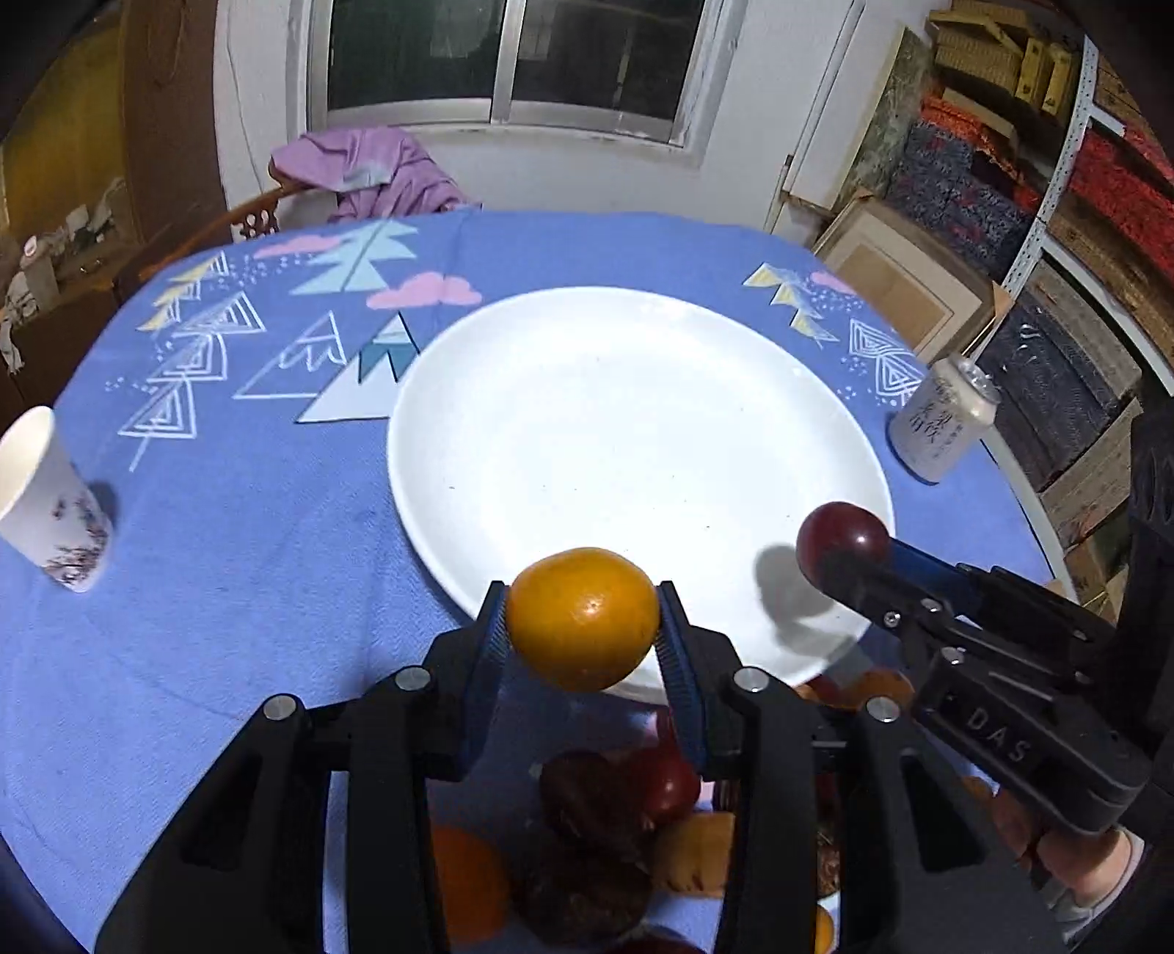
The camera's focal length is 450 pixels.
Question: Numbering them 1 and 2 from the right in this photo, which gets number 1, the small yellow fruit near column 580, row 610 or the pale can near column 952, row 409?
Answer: the pale can

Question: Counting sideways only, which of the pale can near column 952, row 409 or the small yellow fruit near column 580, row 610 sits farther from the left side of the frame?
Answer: the pale can

